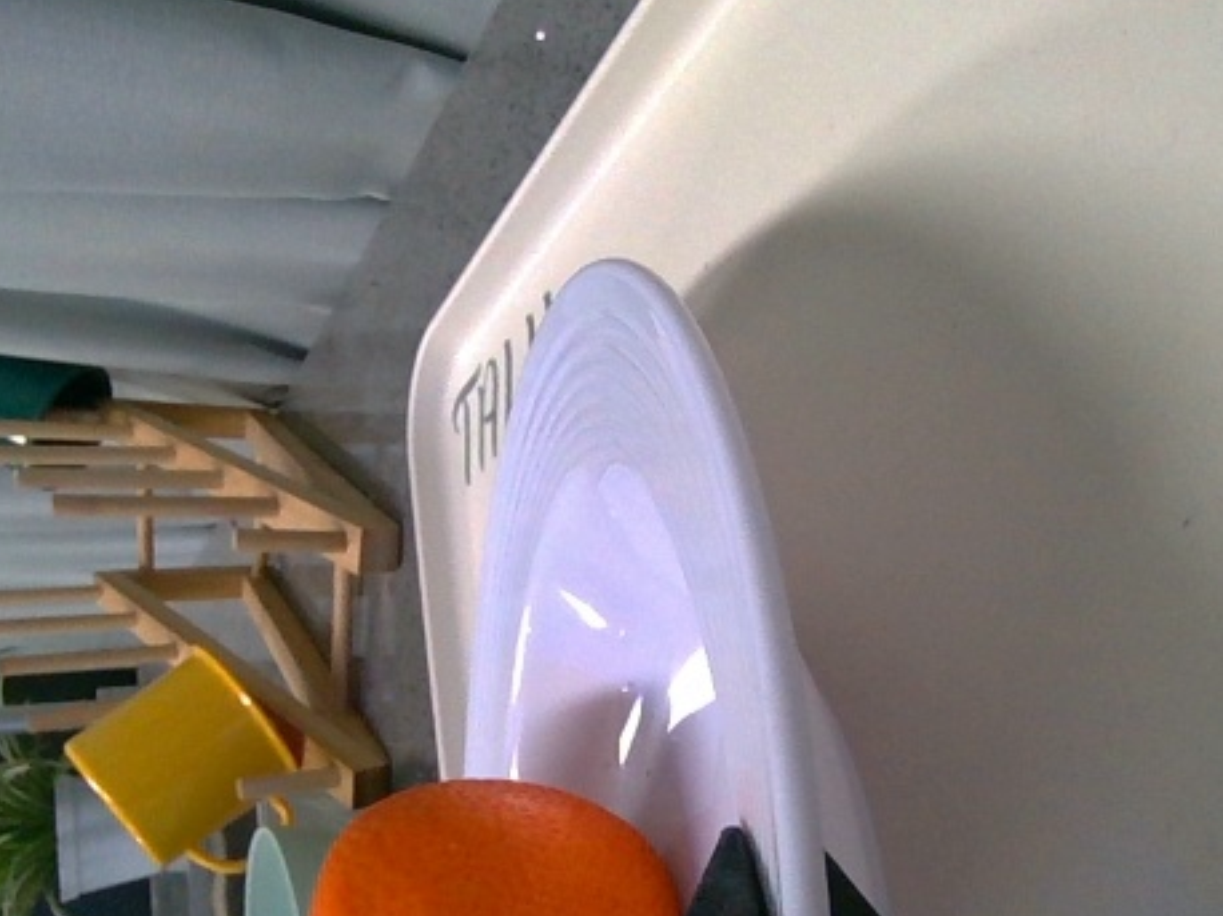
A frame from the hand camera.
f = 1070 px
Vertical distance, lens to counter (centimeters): 10.9
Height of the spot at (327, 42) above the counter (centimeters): 3.7
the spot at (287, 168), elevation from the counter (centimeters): 4.2
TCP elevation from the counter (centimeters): 5.5
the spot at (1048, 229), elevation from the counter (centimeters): 0.0
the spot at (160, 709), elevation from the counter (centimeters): 8.2
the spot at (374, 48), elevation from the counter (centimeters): 2.3
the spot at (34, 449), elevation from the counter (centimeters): 13.2
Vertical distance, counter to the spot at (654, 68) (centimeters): 0.0
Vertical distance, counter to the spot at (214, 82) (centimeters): 7.0
